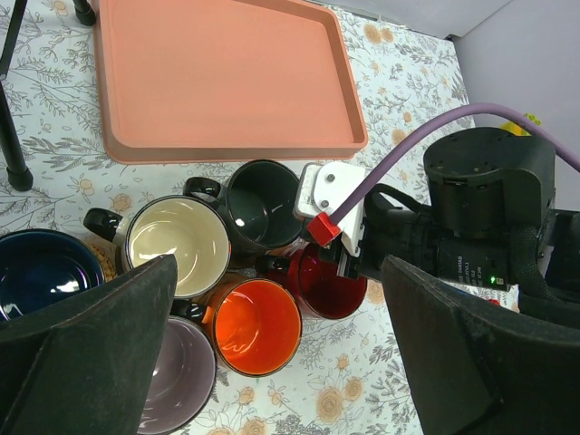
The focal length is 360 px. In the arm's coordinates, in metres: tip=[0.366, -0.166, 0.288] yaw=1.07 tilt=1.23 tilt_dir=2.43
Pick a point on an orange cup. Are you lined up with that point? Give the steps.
Orange cup: pixel (250, 317)
Spot straight below the gripper: (154, 299)
Offset right in the image ≈ 0.106 m
Offset up in the image ≈ -0.015 m
Image right, in the arm's axes = (cos(yaw), sin(yaw)) = (cos(1.07), sin(1.07)) = (0.480, 0.877)
Image up, in the arm's axes = (-sin(yaw), cos(yaw)) = (-0.877, 0.480)
Move = offset right × image right + offset up × image up = 0.106 × (0.480, 0.877) + (-0.015) × (-0.877, 0.480) = (0.064, 0.086) m
Goal = tip + move = (0.366, -0.166) + (0.064, 0.086) = (0.430, -0.080) m
Length of the move = √(0.064² + 0.086²) = 0.107 m
Lined up (within 0.02 m)? 0.107 ≥ 0.02, so no
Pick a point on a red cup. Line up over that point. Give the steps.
Red cup: pixel (324, 294)
Spot straight below the gripper: (154, 299)
Offset right in the image ≈ 0.178 m
Offset up in the image ≈ 0.011 m
Image right, in the arm's axes = (cos(yaw), sin(yaw)) = (cos(1.07), sin(1.07)) = (0.480, 0.877)
Image up, in the arm's axes = (-sin(yaw), cos(yaw)) = (-0.877, 0.480)
Move = offset right × image right + offset up × image up = 0.178 × (0.480, 0.877) + 0.011 × (-0.877, 0.480) = (0.076, 0.161) m
Goal = tip + move = (0.366, -0.166) + (0.076, 0.161) = (0.442, -0.005) m
Length of the move = √(0.076² + 0.161²) = 0.178 m
Lined up already (within 0.02 m)? 0.178 ≥ 0.02, so no
